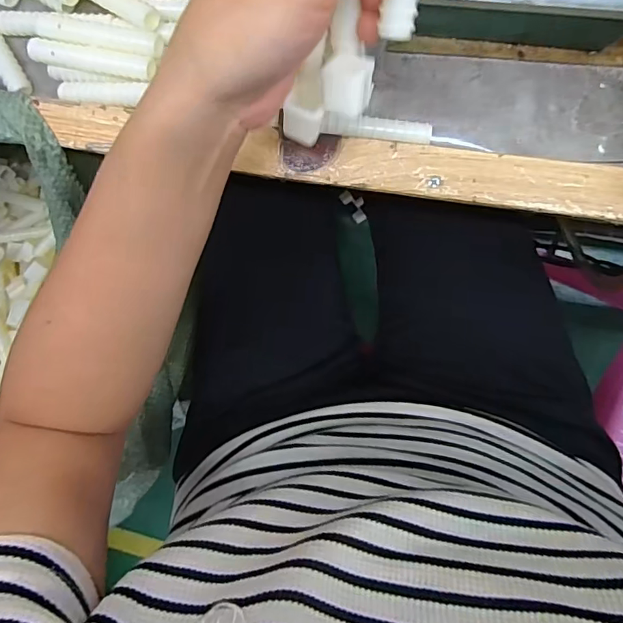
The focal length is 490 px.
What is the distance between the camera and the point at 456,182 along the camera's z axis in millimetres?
266

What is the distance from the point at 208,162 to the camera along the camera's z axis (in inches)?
7.79

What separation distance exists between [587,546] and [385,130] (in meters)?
0.227

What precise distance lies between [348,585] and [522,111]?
0.857ft

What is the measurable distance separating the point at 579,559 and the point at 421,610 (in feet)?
0.250

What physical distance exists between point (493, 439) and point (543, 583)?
0.151 metres

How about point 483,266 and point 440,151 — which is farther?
point 483,266

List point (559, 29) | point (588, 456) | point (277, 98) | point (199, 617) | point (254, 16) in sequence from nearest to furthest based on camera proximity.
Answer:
point (254, 16), point (277, 98), point (199, 617), point (559, 29), point (588, 456)

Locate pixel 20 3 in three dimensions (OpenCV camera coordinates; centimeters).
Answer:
(-19.1, -20.4, 27.6)

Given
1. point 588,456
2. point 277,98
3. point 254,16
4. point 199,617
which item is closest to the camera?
point 254,16

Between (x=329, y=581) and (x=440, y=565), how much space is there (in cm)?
5.4

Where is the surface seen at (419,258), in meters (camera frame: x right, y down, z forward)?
(0.101, -0.057, 0.468)

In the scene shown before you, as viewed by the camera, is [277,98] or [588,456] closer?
[277,98]

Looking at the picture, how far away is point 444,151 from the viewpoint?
26.3cm

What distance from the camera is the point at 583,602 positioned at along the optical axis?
23.6 centimetres

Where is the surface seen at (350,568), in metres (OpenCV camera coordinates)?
(0.016, 0.113, 0.247)

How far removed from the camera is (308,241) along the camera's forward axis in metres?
0.496

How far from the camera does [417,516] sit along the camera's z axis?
10.88 inches

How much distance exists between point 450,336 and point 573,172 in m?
0.218

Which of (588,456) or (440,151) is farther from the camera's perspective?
(588,456)

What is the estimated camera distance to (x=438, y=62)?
0.274 metres

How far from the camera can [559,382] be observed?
424 mm

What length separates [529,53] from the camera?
27.0cm
